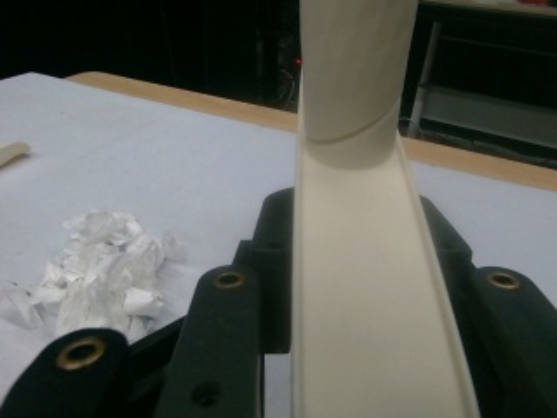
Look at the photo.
What's the range from the camera to point (129, 155)?
[a] 0.2 m [b] 0.4 m

[b] 0.4 m

What's the range from the camera to point (244, 74)?
[a] 1.6 m [b] 3.0 m

[a] 1.6 m

Give me the range from the camera to point (423, 122).
[a] 2.3 m [b] 1.1 m [c] 1.6 m

[c] 1.6 m

Which object has the greater depth, point (176, 53) or point (406, 227)?
[a] point (176, 53) [b] point (406, 227)

[a] point (176, 53)

